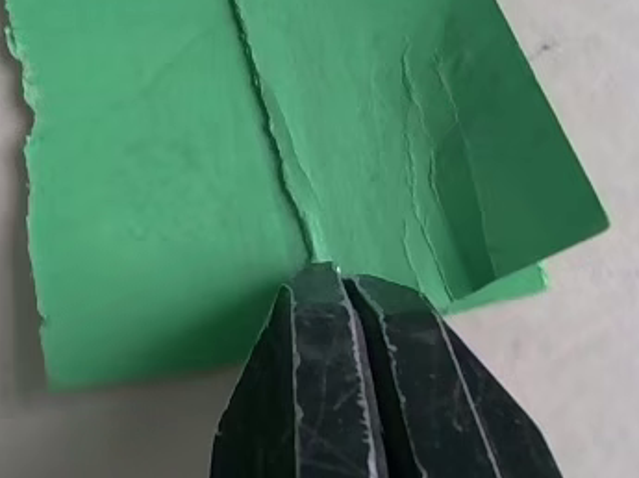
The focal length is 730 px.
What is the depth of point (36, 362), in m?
0.108
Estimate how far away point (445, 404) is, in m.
0.067
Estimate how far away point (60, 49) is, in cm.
12.3
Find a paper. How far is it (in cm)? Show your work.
Location: (282, 82)
Opposite edges: (35, 115), (495, 6)
Span in pixels = √((495 − 35)² + (115 − 6)²) = 473 px
Actual span ≈ 7.9 cm
Distance = focal length × actual span ÷ span in pixels = 730 × 7.9 ÷ 473 = 12.2 cm
